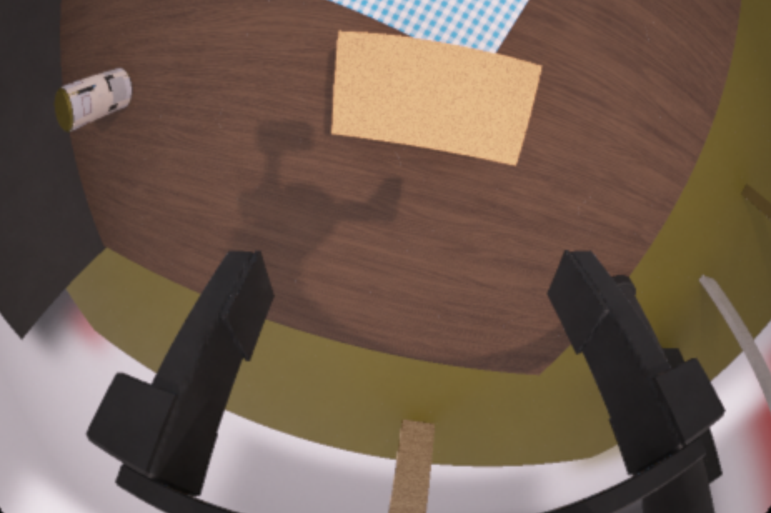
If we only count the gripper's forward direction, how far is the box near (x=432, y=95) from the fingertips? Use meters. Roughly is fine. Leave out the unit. 0.16
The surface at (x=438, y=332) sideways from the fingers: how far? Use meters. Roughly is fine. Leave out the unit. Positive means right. +0.08
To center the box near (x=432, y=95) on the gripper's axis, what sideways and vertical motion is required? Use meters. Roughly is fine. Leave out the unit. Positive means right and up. +0.02, +0.04
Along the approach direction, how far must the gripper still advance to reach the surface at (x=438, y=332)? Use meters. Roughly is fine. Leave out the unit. 0.24
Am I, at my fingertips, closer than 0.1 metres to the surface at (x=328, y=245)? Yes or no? No.
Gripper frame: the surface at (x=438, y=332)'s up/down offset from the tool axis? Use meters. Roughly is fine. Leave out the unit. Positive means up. -0.35
